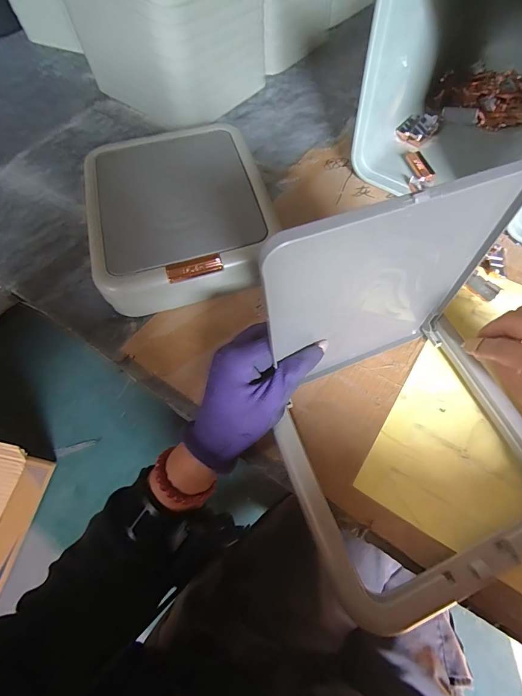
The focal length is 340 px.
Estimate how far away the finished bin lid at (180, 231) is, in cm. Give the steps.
Opposite edges: (86, 224), (278, 224)
True size ~ 23.8 cm
Size in pixels = 278 - 86 = 192 px
Depth = focal length * true size / size in pixels = 340 * 23.8 / 192 = 42.1 cm
